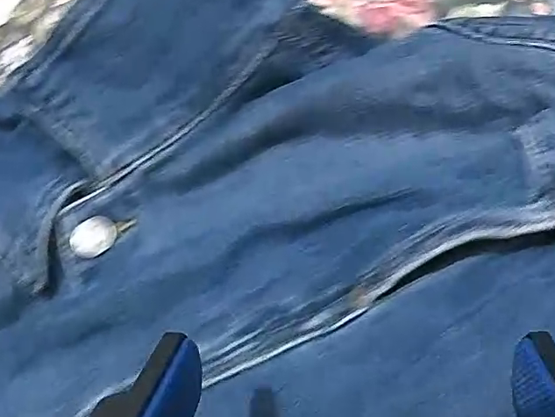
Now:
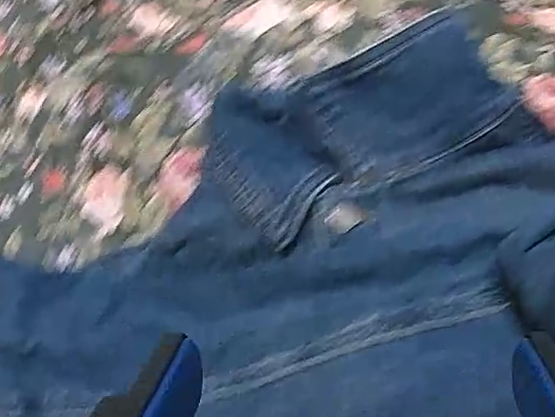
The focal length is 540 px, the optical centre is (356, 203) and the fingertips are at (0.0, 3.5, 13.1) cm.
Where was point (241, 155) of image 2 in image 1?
out of view
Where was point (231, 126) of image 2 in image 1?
out of view
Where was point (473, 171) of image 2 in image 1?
[240, 133]
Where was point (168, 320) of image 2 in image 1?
out of view
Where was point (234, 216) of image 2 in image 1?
out of view
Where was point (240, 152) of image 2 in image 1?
out of view
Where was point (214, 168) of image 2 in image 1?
out of view
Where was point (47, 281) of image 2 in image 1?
out of view
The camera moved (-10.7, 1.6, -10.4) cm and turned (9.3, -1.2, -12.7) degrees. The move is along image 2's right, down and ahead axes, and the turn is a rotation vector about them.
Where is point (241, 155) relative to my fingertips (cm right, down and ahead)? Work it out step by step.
Same point in image 1: out of view, so can't triangulate
Depth ≈ 32.3 cm
Right of the camera = (x - centre x) · depth / focal length = (241 - 356) · 32.3 / 540 = -6.9 cm
Down from the camera = (y - centre y) · depth / focal length = (155 - 203) · 32.3 / 540 = -2.9 cm
From the fingertips = (right, down, depth) - fingertips = (-6.9, -2.9, 32.3) - (0.0, 3.5, 13.1) = (-6.9, -6.4, 19.2) cm
Between the fingers? no
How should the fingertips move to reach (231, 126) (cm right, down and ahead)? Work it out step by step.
Same point in image 1: out of view, so can't triangulate
Depth ≈ 33.0 cm
Right of the camera ≈ -7.8 cm
Down from the camera ≈ -4.8 cm
From the fingertips = (right, down, depth) - fingertips = (-7.8, -4.8, 33.0) - (0.0, 3.5, 13.1) = (-7.8, -8.3, 19.9) cm
Between the fingers? no
